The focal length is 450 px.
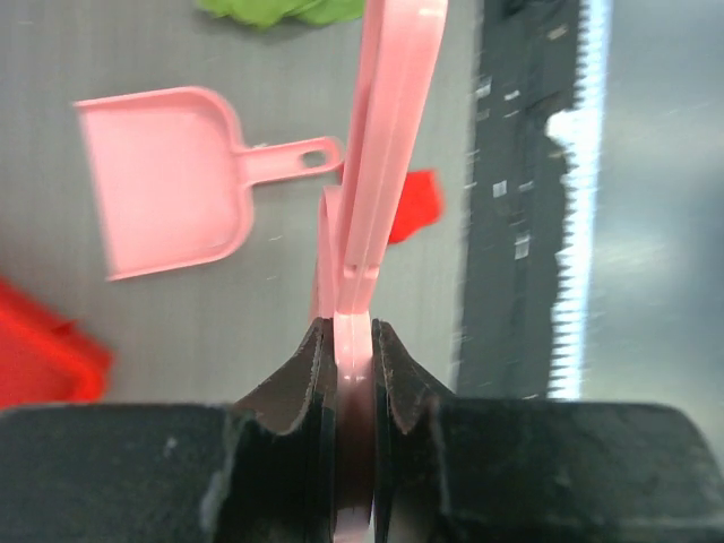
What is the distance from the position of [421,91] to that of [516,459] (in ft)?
0.183

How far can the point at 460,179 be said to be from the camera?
0.414 m

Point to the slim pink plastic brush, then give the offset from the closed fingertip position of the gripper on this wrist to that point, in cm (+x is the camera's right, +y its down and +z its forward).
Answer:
(390, 136), offset (0.8, -4.2, -7.4)

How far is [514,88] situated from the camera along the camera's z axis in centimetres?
41.4

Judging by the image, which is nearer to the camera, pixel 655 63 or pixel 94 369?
pixel 94 369

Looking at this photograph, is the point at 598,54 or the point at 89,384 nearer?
the point at 89,384

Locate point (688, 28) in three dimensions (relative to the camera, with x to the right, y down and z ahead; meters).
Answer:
(0.328, -0.247, 0.443)

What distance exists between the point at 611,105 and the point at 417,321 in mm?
287

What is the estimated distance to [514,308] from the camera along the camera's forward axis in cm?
42.6

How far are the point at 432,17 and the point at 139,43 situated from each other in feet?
1.284

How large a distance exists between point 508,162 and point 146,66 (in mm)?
329

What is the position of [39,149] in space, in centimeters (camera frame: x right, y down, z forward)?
(-26.1, -10.0, 35.4)

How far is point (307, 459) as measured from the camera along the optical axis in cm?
6.5

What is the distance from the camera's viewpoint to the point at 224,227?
379mm

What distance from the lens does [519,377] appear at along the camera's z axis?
1.405ft

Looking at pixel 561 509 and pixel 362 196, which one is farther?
pixel 362 196

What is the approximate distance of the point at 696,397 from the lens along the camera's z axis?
0.464m

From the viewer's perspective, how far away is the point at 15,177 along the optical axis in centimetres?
35.2
